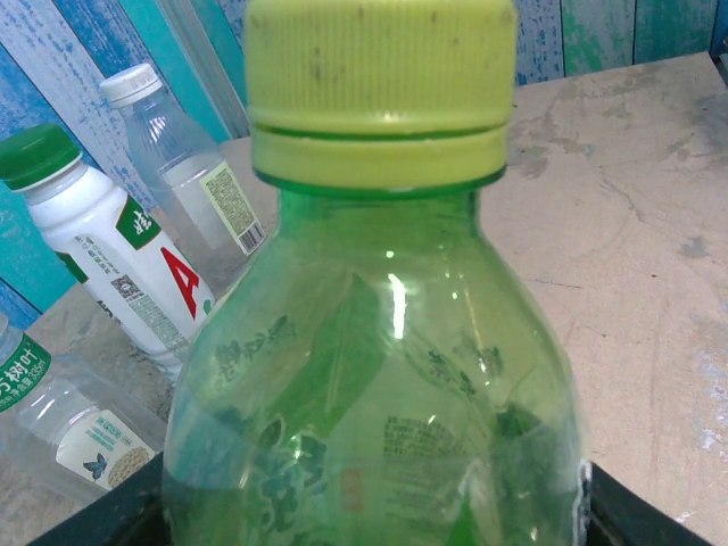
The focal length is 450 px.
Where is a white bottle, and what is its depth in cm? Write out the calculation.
Position in the image: (114, 262)
Opposite edges: (72, 273), (143, 210)
Apparent span = sqrt((143 - 72)^2 + (273 - 210)^2) = 95 px
Actual span ≈ 5.3 cm
Depth = focal length * actual span / apparent span = 450 * 5.3 / 95 = 25.1 cm
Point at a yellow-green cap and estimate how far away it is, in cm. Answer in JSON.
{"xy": [378, 85], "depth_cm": 4.5}
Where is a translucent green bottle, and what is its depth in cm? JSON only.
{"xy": [374, 375], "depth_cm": 5.1}
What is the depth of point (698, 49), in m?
0.535
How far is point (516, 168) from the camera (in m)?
0.431
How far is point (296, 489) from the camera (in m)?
0.050
